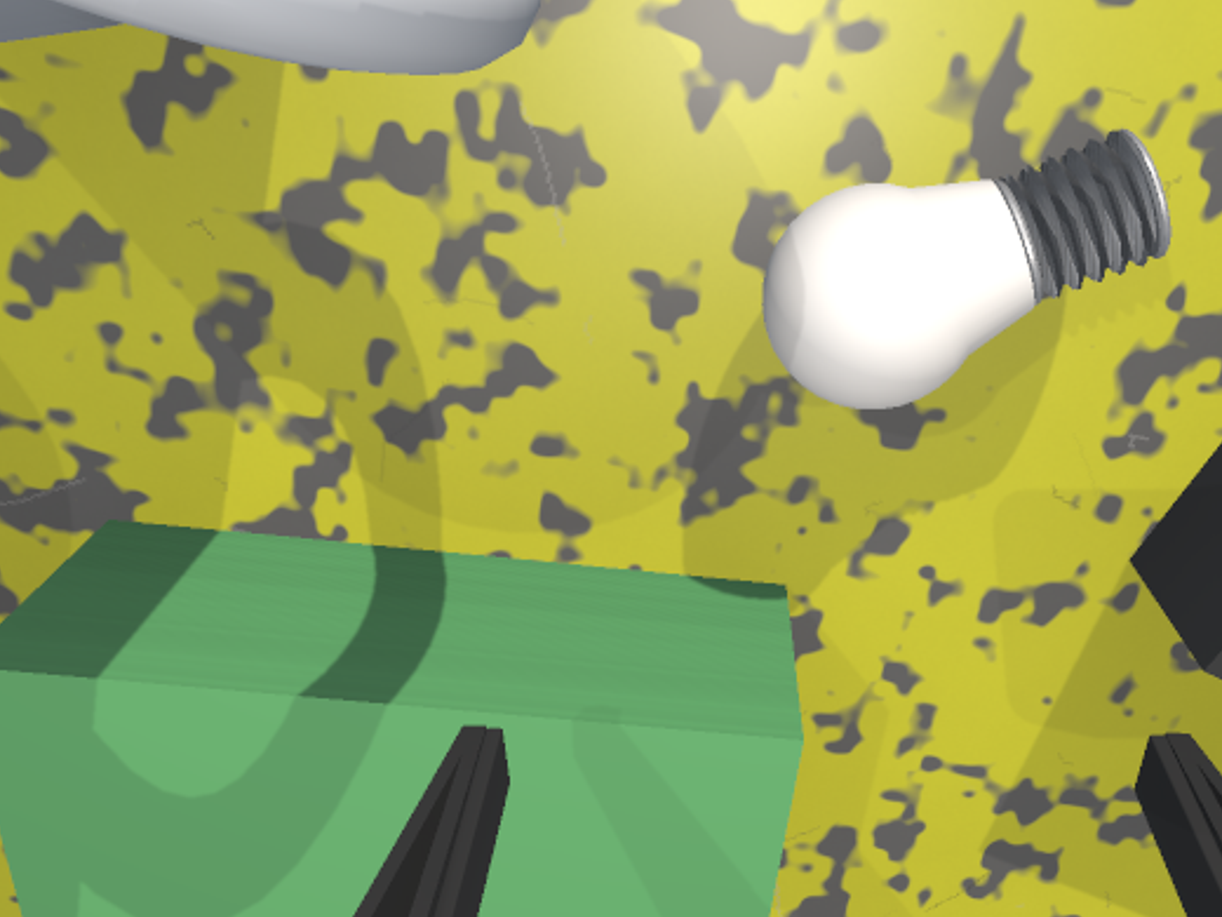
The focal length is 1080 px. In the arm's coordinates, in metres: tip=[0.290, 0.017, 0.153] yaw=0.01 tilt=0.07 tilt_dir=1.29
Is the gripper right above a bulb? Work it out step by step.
Bulb: pixel (950, 266)
Spot straight below the gripper: (789, 509)
Error right in the picture ≈ 0.016 m
Error up in the picture ≈ 0.045 m
Picture right, in the arm's axes = (cos(yaw), sin(yaw)) = (cos(0.01), sin(0.01)) = (1.000, 0.010)
Picture up, in the arm's axes = (-sin(yaw), cos(yaw)) = (-0.010, 1.000)
Move = error right · picture right + error up · picture up = 0.016 · (1.000, 0.010) + 0.045 · (-0.010, 1.000) = (0.016, 0.045) m
Target = tip + move = (0.290, 0.017) + (0.016, 0.045) = (0.306, 0.062) m
Distance to move = √(0.016² + 0.045²) = 0.048 m
Lined up (within 0.02 m)? 0.048 ≥ 0.02, so no
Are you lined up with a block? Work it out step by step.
Block: pixel (327, 713)
Spot straight below the gripper: (789, 509)
Error right in the picture ≈ -0.061 m
Error up in the picture ≈ -0.009 m
Picture right, in the arm's axes = (cos(yaw), sin(yaw)) = (cos(0.01), sin(0.01)) = (1.000, 0.010)
Picture up, in the arm's axes = (-sin(yaw), cos(yaw)) = (-0.010, 1.000)
Move = error right · picture right + error up · picture up = -0.061 · (1.000, 0.010) + (-0.009) · (-0.010, 1.000) = (-0.061, -0.010) m
Target = tip + move = (0.290, 0.017) + (-0.061, -0.010) = (0.229, 0.007) m
Distance to move = √((-0.061)² + (-0.010)²) = 0.062 m
Lined up (within 0.02 m)? 0.062 ≥ 0.02, so no
